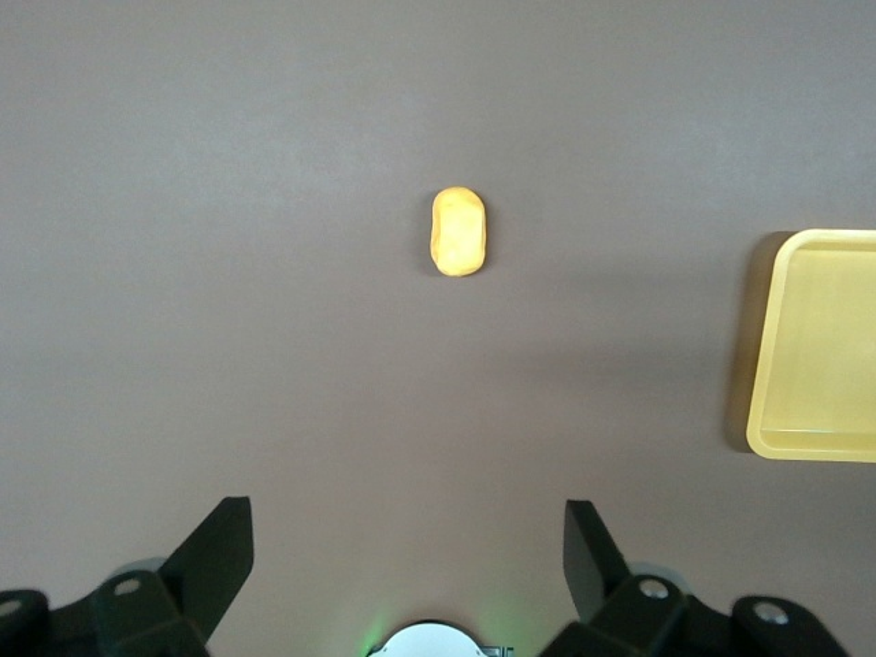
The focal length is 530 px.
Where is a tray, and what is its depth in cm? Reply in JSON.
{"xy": [820, 341], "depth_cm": 59.0}
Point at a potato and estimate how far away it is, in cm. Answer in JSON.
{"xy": [457, 230], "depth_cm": 53.7}
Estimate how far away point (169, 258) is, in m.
0.61
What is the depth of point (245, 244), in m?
0.60
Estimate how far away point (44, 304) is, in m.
0.62
